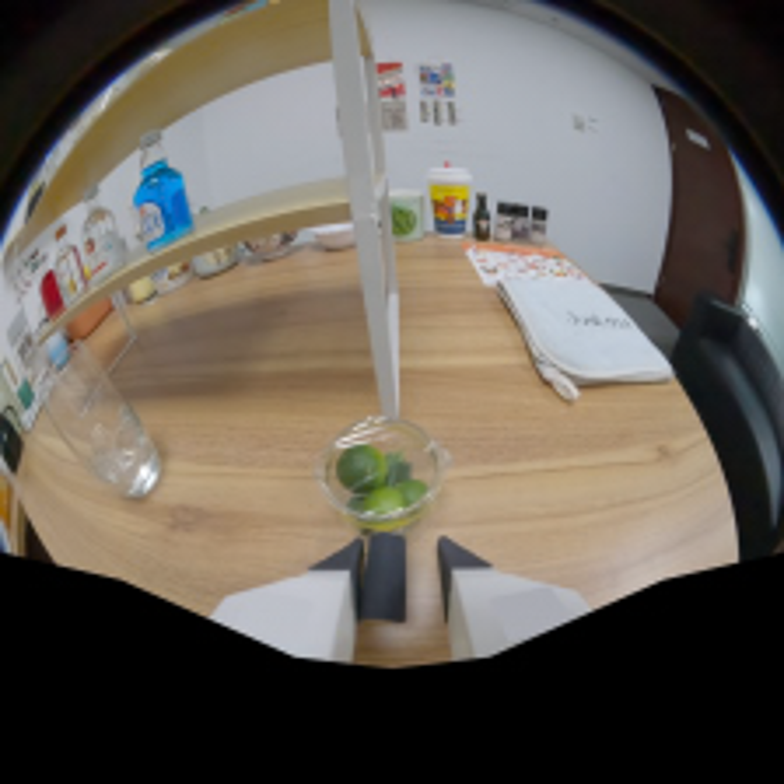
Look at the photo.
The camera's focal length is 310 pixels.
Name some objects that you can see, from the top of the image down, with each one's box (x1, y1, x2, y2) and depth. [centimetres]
wooden shelf: [38, 178, 350, 343]; 12.6 cm
small dark bottle: [472, 192, 490, 242]; 50.4 cm
green lime: [392, 203, 416, 234]; 49.2 cm
clear glass bottle: [511, 203, 532, 242]; 49.9 cm
white cloth bag: [497, 276, 672, 399]; 26.1 cm

